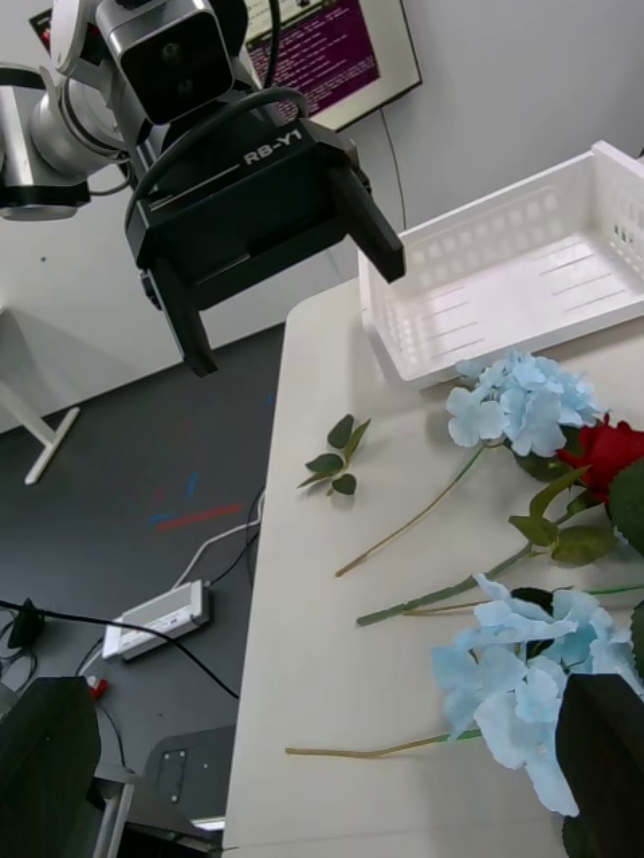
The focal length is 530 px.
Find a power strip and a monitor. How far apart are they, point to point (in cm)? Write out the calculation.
Power strip: at (160, 618), depth ≈ 157.5 cm
Monitor: at (341, 54), depth ≈ 177.9 cm
Gap in the image plane ≈ 193.2 cm
Depth gap = 177.9 - 157.5 = 20.4 cm
Total distance = √(gap in the image plane² + depth gap²) = √(193.2² + 20.4²) = 194.3 cm
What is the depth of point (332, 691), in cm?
46.0
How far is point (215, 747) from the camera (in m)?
1.097
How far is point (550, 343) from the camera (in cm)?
62.0
